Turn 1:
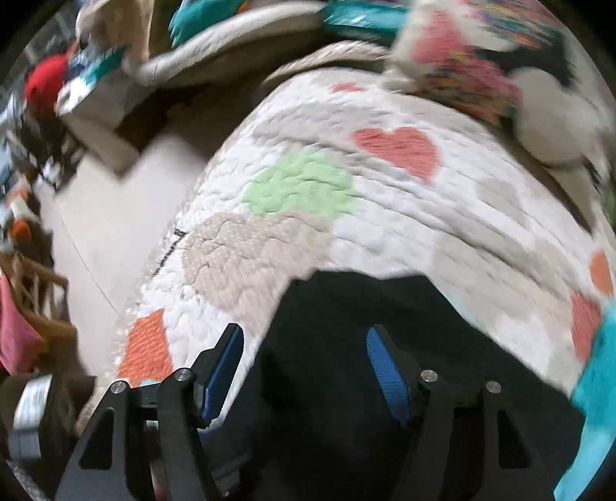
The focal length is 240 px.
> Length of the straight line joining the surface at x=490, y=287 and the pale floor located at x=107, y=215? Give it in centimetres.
111.1
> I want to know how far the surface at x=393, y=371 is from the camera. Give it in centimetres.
8.0
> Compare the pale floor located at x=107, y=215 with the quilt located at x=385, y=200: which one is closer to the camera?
quilt
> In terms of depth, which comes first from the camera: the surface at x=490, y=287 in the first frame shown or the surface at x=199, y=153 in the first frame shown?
surface at x=490, y=287 in the first frame shown
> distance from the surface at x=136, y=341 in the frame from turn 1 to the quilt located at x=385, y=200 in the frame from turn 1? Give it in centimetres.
25.3
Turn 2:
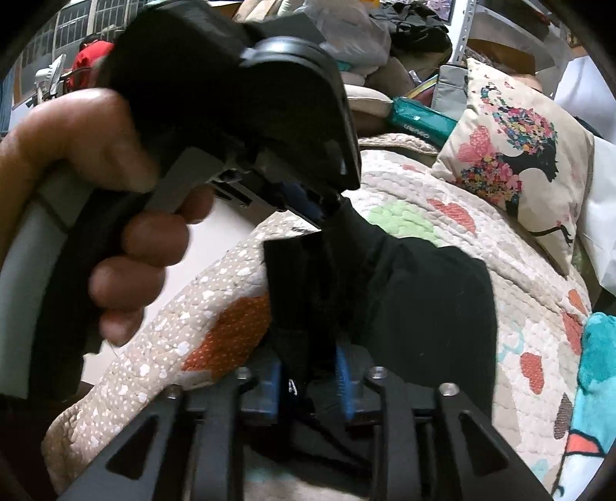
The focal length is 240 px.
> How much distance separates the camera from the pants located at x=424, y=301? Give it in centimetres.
12.4
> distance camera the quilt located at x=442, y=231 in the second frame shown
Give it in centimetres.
27.2
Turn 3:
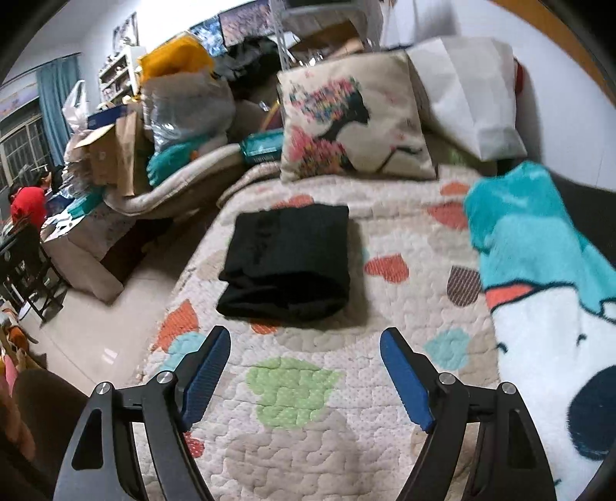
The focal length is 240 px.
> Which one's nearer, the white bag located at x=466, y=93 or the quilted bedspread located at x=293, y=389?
quilted bedspread
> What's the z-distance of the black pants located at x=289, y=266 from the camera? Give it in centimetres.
25.9
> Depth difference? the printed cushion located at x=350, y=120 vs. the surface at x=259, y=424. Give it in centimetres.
26.0
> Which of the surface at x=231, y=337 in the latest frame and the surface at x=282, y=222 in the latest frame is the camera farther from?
surface at x=282, y=222 in the latest frame
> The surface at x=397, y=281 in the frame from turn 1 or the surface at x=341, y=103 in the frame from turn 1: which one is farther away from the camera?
surface at x=341, y=103 in the frame from turn 1
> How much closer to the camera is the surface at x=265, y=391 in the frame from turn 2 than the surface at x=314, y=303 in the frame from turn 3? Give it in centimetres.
18.5
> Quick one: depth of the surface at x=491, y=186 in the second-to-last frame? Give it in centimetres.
31.1
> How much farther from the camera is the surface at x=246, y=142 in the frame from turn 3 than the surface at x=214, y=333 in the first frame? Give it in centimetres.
48.2
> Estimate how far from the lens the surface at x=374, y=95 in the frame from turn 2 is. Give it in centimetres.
40.0
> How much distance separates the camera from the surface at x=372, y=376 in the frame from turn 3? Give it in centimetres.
21.0
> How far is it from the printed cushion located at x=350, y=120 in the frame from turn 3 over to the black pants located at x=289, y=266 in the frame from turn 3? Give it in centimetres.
39.0
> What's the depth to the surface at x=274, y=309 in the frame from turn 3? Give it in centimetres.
27.4
